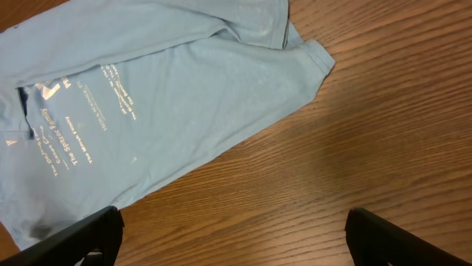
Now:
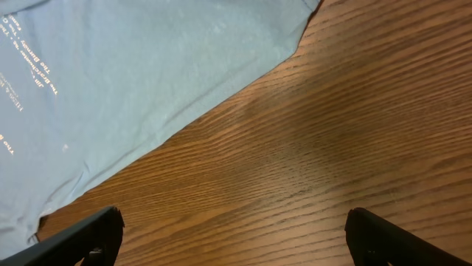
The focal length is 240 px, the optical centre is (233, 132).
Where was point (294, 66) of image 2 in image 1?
[313, 108]
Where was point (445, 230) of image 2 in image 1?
[426, 232]
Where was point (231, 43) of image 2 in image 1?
[270, 91]
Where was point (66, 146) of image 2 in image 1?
[135, 158]
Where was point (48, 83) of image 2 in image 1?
[130, 111]
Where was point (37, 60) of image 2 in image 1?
[126, 95]
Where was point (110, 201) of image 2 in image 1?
[164, 204]
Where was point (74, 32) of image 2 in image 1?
[156, 77]
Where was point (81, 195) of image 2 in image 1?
[141, 198]
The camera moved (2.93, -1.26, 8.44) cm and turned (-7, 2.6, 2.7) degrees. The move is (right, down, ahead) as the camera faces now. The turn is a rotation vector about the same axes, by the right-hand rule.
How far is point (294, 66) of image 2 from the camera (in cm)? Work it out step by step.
Match in image 1: (313, 108)
Lens distortion: small
With the camera's turn undone = (313, 108) rotated by (7, -2.6, -2.7) degrees = (301, 75)
Parallax in y = 75 - 66 = 9 px, too small to triangulate
Estimated depth ≈ 18.6 cm
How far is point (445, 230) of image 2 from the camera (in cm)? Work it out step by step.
Match in image 1: (426, 232)
Lens distortion: small
With the camera's turn undone = (426, 232) rotated by (7, -2.6, -2.7) degrees = (405, 188)
Parallax in y = 188 - 230 = -42 px
Pixels from centre = 188 - 132 = 56 px
Depth = (focal length × move down - pixels from centre × move ahead) / parallax = (240 × (-1.26) - 56 × 8.44) / (-42) = (-302.4 - 472.64) / (-42) = -775.04 / (-42) = 18.5 cm
